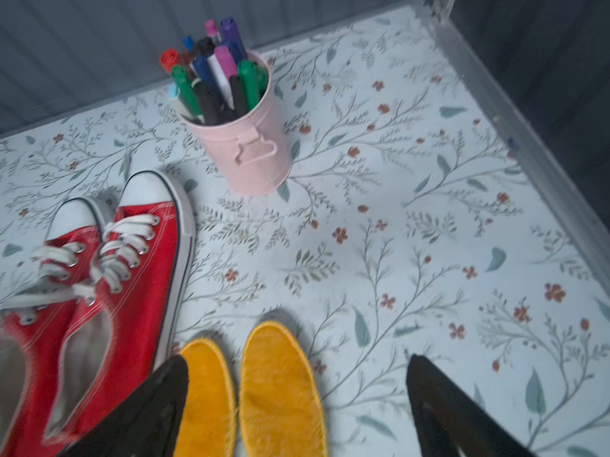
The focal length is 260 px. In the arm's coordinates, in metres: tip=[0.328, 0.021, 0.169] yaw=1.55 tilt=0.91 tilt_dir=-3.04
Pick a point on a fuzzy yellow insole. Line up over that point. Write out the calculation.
Fuzzy yellow insole: pixel (281, 414)
Spot straight below the gripper: (326, 359)
Gap right in the picture ~ -0.038 m
Gap up in the picture ~ -0.040 m
Picture right, in the arm's axes = (cos(yaw), sin(yaw)) = (cos(1.55), sin(1.55)) = (0.021, 1.000)
Picture up, in the arm's axes = (-sin(yaw), cos(yaw)) = (-1.000, 0.021)
Move = gap right * picture right + gap up * picture up = -0.038 * (0.021, 1.000) + (-0.040) * (-1.000, 0.021) = (0.039, -0.039) m
New position = tip + move = (0.328, 0.021) + (0.039, -0.039) = (0.367, -0.018) m
Distance to move = sqrt(0.039**2 + (-0.039)**2) = 0.055 m
Lined up before moving (within 0.02 m)? 0.055 >= 0.02, so no
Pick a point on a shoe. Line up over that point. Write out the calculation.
Shoe: pixel (121, 327)
Spot straight below the gripper: (326, 359)
Gap right in the picture ~ -0.182 m
Gap up in the picture ~ 0.022 m
Picture right, in the arm's axes = (cos(yaw), sin(yaw)) = (cos(1.55), sin(1.55)) = (0.021, 1.000)
Picture up, in the arm's axes = (-sin(yaw), cos(yaw)) = (-1.000, 0.021)
Move = gap right * picture right + gap up * picture up = -0.182 * (0.021, 1.000) + 0.022 * (-1.000, 0.021) = (-0.026, -0.182) m
New position = tip + move = (0.328, 0.021) + (-0.026, -0.182) = (0.302, -0.161) m
Distance to move = sqrt((-0.026)**2 + (-0.182)**2) = 0.184 m
Lined up before moving (within 0.02 m)? 0.184 >= 0.02, so no
